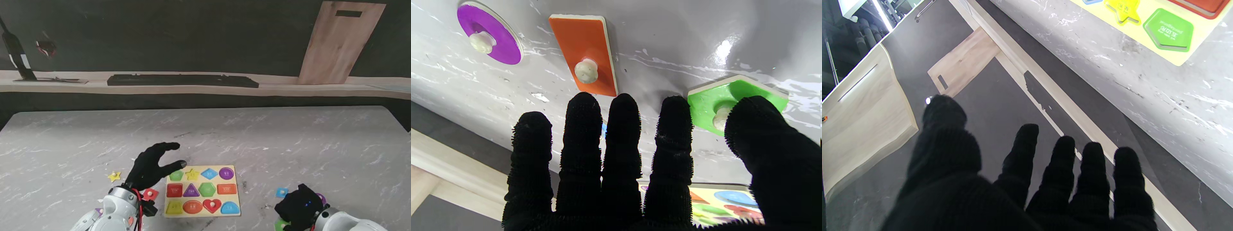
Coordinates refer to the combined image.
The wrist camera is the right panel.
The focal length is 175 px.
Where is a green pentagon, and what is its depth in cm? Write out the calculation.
Location: (1168, 30)
Edges: (1146, 21), (1190, 43)
Size in pixels = sqrt((1190 - 1146)**2 + (43 - 21)**2) = 49 px
Physical size ~ 4.6 cm
Depth = focal length * physical size / size in pixels = 175 * 4.6 / 49 = 16.4 cm
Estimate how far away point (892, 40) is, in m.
0.829
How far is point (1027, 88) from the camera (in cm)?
59.7
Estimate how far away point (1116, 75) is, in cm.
33.1
